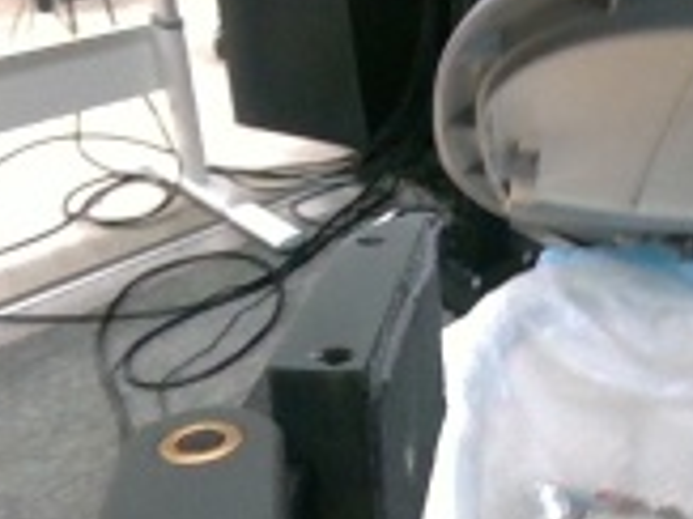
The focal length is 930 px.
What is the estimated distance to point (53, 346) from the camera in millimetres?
1786

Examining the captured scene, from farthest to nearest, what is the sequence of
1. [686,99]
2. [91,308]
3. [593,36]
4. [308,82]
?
1. [308,82]
2. [91,308]
3. [686,99]
4. [593,36]

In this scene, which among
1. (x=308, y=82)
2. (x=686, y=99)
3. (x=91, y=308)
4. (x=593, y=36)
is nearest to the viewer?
(x=593, y=36)

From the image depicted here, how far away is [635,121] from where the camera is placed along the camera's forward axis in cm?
24.7

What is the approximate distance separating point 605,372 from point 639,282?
3.4 cm

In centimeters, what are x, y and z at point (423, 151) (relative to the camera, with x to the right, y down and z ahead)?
(17.7, -23.9, 207.0)

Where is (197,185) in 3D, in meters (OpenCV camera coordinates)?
(-0.319, -0.166, 2.240)

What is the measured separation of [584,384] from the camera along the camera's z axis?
315 mm

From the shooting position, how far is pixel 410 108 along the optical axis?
2.015 m

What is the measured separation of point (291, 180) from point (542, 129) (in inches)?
79.41

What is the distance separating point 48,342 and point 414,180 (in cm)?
82.3

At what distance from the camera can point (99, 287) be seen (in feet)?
6.369

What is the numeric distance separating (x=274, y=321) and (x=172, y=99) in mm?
625

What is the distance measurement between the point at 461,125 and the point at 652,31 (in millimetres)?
75

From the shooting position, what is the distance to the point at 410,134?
205.9 centimetres

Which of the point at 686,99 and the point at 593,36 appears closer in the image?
the point at 593,36

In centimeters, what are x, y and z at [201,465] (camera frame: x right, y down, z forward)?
(-1.1, 1.6, 7.4)

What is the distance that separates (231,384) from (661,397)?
1.378 m

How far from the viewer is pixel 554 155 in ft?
0.897

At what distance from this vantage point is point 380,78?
196.3 cm

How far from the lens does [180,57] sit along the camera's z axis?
2101mm
